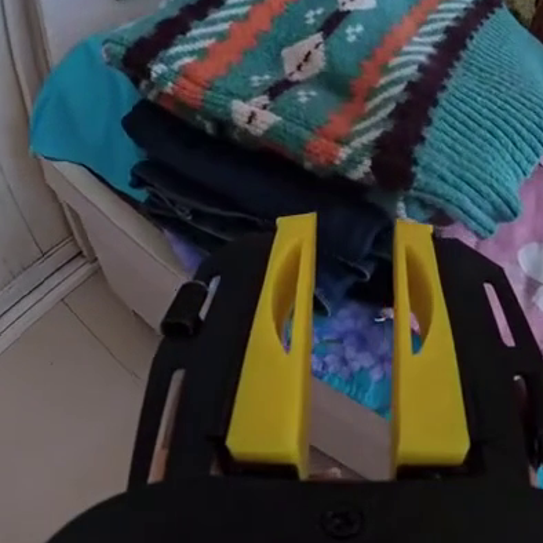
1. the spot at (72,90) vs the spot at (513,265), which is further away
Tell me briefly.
The spot at (72,90) is the farther one.
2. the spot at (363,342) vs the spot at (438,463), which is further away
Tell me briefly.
The spot at (363,342) is the farther one.
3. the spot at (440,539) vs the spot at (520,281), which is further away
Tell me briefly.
The spot at (520,281) is the farther one.
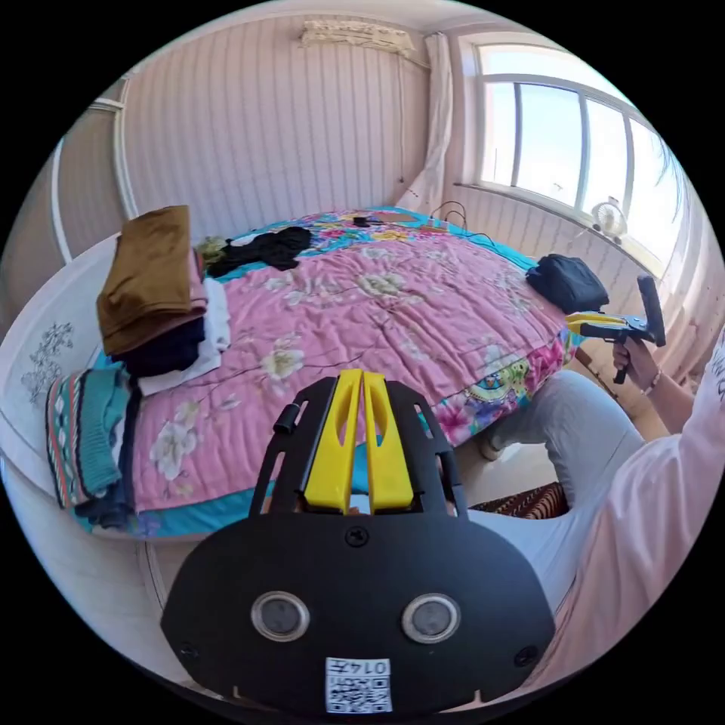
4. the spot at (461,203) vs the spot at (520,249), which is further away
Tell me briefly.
The spot at (461,203) is the farther one.
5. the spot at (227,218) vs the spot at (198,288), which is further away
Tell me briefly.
The spot at (227,218) is the farther one.
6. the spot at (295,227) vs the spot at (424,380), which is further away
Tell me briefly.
The spot at (295,227) is the farther one.
